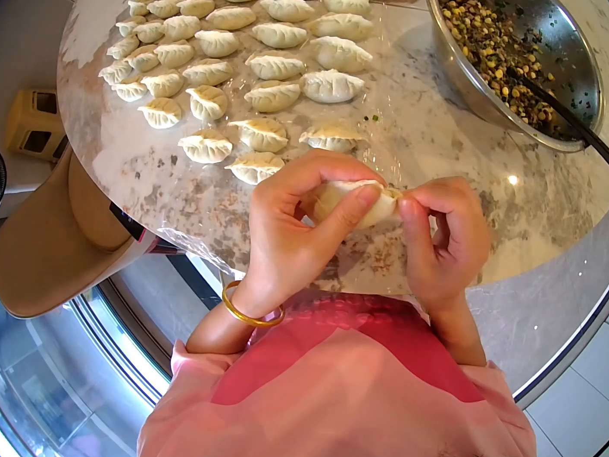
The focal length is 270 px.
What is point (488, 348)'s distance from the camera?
1.004 m

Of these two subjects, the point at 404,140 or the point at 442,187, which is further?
the point at 404,140

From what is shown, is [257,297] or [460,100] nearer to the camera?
[257,297]

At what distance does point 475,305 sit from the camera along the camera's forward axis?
984 millimetres

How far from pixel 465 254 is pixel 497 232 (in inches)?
6.15

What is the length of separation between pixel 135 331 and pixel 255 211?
1.290m

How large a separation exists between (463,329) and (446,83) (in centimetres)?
27.5

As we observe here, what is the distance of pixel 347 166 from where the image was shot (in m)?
0.164

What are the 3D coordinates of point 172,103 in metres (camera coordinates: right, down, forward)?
(-0.159, -0.145, 0.258)

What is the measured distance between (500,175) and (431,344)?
0.208m

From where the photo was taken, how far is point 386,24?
0.233m

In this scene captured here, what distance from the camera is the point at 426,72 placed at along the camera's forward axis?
0.237m

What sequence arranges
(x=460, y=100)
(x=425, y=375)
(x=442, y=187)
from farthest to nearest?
(x=460, y=100) → (x=425, y=375) → (x=442, y=187)

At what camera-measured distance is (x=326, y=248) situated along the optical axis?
170 mm

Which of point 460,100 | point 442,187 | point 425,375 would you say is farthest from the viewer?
point 460,100

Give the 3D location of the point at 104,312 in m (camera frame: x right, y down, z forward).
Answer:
(-1.091, 0.441, 1.067)

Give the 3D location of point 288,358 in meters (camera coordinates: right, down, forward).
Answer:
(-0.016, 0.114, 0.213)

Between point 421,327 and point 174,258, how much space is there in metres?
1.076

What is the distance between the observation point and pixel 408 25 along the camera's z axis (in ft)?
0.759

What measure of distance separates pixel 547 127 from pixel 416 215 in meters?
0.239

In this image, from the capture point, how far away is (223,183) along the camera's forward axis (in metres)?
0.280

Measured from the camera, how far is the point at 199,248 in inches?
11.52

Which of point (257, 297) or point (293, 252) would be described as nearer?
point (293, 252)
